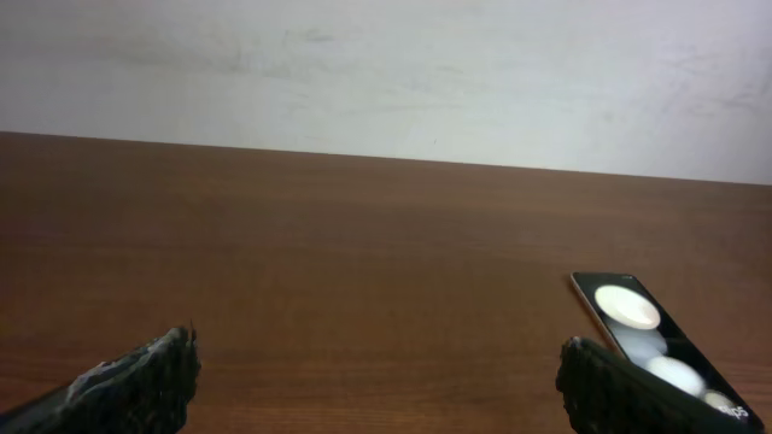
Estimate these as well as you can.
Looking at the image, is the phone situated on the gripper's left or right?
right
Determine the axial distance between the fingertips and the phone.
19.4 centimeters
